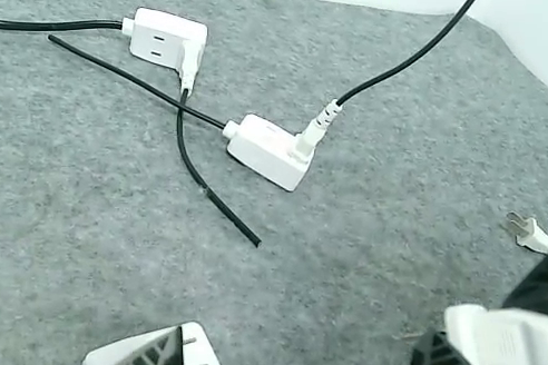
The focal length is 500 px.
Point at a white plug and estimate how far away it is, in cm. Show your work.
Position in the image: (170, 41)
Opposite edges: (128, 36), (201, 59)
Span in the image = sqrt((201 - 128)^2 + (59 - 36)^2) = 77 px
Real span ≈ 5.4 cm
Depth = focal length * real span / span in the image = 500 * 5.4 / 77 = 35.1 cm
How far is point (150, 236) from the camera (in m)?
0.261
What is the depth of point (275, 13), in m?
0.500
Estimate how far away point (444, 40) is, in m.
0.615
